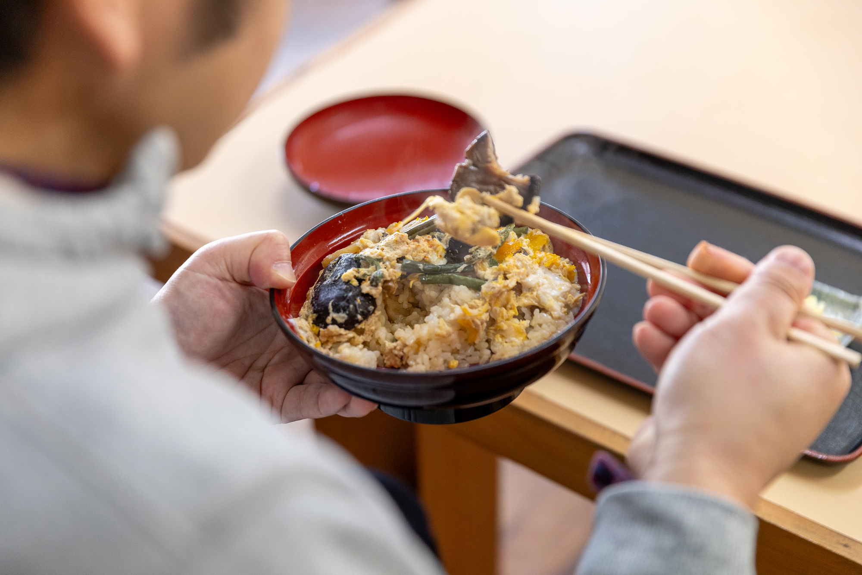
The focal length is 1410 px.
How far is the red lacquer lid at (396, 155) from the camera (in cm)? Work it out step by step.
Edges: (286, 163), (482, 128)
Actual size: about 12.5 cm
Apparent size = sqrt((482 - 286)^2 + (163 - 128)^2) = 199 px
Depth = focal length * actual size / apparent size = 1410 * 12.5 / 199 = 88.6 cm
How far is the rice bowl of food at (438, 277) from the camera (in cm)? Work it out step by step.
Edges: (313, 366), (524, 175)
Actual size: about 12.6 cm
Apparent size = sqrt((524 - 313)^2 + (366 - 175)^2) = 285 px
Depth = focal length * actual size / apparent size = 1410 * 12.6 / 285 = 62.3 cm
